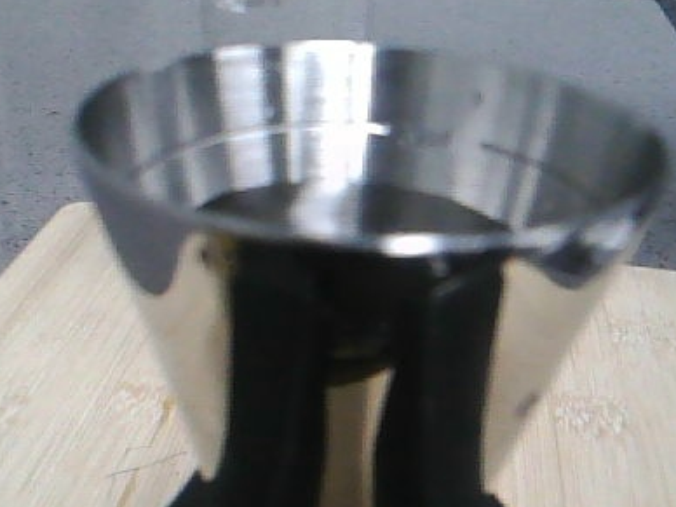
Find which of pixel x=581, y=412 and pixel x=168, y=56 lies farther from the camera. Pixel x=168, y=56, it's more distant.
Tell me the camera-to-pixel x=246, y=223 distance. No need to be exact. Pixel x=246, y=223 sits about 10 centimeters away.
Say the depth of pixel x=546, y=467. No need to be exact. I'd estimate 22 centimeters.
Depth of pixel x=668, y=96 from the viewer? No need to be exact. It's 51 centimeters away.
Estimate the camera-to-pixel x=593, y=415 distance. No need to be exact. Looks like 24 centimeters.
